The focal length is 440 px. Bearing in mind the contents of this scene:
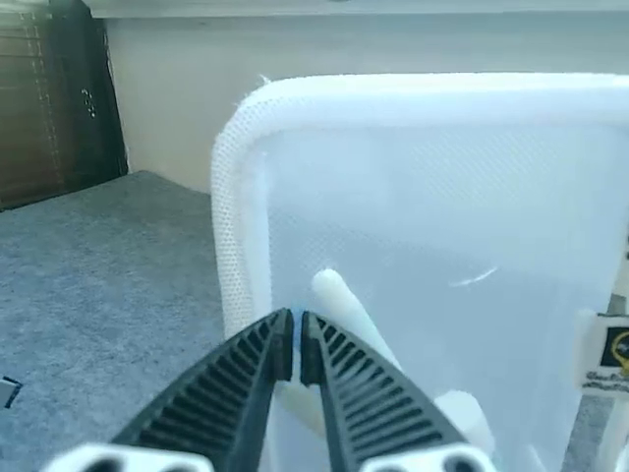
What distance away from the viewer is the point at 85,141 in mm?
737

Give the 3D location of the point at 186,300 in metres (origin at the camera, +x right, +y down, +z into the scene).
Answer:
(-0.127, 0.058, 0.403)

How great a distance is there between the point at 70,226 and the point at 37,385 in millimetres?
300

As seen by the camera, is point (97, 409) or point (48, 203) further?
point (48, 203)

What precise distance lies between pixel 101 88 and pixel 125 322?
514mm

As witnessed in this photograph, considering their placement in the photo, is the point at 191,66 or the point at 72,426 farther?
the point at 191,66

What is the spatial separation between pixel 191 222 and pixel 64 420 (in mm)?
317

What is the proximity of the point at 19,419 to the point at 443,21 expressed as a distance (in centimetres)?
45.7

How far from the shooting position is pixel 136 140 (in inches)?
28.82

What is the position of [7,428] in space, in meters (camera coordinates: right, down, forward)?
(-0.196, 0.118, 0.270)

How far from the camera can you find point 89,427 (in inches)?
10.74

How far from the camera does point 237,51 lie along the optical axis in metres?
0.557

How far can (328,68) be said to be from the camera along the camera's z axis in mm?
497

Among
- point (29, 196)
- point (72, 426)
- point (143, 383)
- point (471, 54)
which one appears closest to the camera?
point (72, 426)

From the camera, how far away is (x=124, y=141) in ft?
2.474

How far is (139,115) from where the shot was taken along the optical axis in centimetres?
70.4

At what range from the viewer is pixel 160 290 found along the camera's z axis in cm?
41.9

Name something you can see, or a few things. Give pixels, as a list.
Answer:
- white cylindrical stick (344, 306)
- pouch wall (295, 236)
